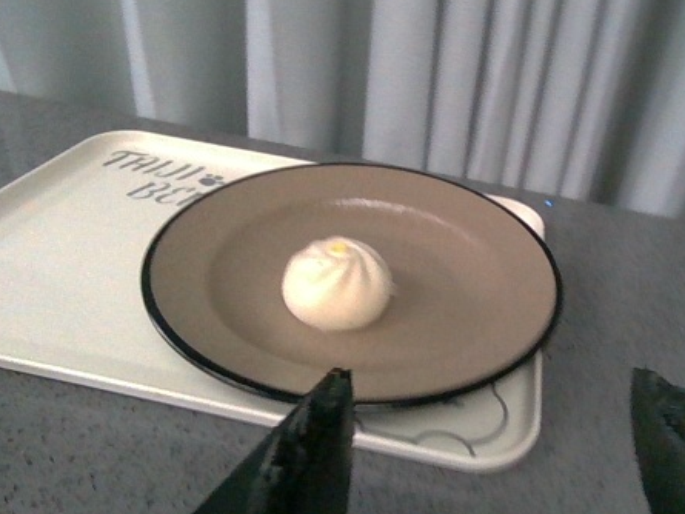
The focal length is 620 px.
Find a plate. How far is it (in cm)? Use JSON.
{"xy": [471, 311], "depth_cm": 36.4}
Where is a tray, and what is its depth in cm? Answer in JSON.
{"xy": [40, 260], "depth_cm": 39.5}
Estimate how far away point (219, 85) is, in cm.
55.8
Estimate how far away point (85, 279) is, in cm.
38.1
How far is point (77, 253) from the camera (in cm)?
40.6
